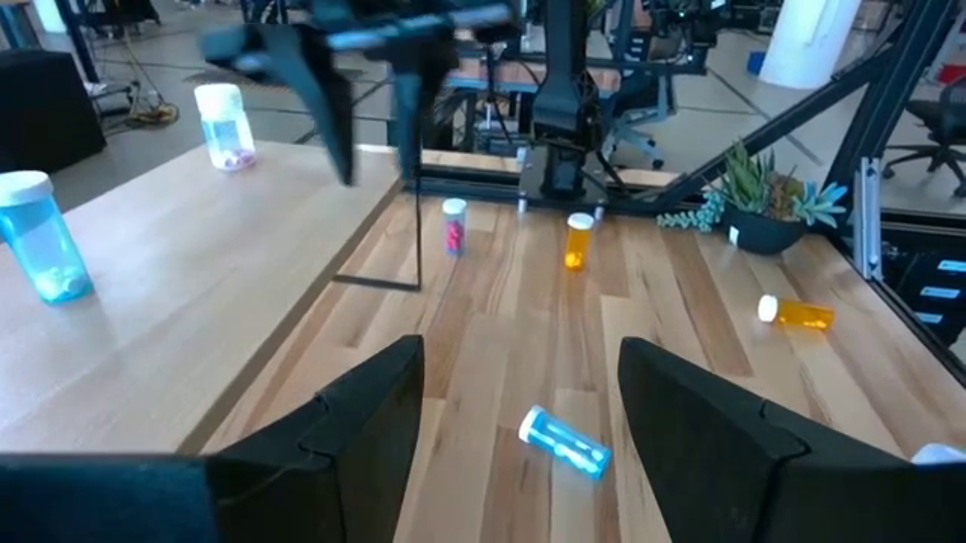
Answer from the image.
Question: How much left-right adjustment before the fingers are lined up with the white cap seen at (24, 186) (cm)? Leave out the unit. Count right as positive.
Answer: -22.1

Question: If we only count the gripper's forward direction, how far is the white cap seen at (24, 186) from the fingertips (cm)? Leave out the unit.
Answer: 12.4

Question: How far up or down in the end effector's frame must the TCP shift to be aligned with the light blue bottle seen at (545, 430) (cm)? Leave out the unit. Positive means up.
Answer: -17.1

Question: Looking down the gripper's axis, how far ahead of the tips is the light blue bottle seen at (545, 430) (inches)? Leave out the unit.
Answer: 7.8

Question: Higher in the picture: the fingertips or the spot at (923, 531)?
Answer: the fingertips

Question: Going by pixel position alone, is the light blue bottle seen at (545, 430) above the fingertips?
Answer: no

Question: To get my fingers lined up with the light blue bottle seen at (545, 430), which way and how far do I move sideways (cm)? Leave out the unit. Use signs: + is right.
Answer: +3.2

